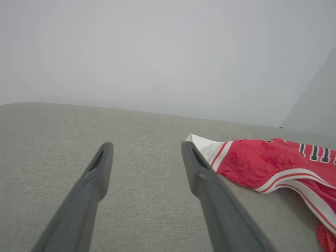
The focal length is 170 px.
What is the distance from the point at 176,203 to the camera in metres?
0.235

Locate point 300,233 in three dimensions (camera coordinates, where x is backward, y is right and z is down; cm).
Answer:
(-24.2, 17.6, 14.4)

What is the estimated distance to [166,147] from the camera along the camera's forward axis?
0.314 metres

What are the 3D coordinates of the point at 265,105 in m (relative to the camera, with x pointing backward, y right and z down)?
(-0.769, 0.412, -0.086)

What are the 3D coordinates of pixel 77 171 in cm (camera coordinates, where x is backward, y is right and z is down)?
(-23.9, -13.3, 6.7)

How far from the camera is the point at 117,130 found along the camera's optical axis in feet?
1.087

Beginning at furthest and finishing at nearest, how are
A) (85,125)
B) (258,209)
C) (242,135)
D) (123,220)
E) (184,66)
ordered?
(184,66), (242,135), (85,125), (258,209), (123,220)

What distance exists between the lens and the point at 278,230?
9.35 inches

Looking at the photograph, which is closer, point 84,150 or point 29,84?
point 84,150

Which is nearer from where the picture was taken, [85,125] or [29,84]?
[85,125]

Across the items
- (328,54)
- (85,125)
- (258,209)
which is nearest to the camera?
(258,209)

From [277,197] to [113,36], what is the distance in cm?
50.5

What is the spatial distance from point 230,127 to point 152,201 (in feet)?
0.888

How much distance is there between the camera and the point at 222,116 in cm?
73.2

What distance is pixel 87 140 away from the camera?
294 millimetres

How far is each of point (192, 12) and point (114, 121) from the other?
0.380 m

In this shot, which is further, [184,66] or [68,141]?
[184,66]

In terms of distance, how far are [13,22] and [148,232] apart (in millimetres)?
545

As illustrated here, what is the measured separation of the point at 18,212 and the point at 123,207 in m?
0.125

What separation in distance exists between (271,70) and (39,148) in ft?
2.520

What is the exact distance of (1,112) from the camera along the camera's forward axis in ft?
1.067

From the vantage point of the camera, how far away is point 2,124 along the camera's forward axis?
0.979 ft

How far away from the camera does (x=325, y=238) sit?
243 mm
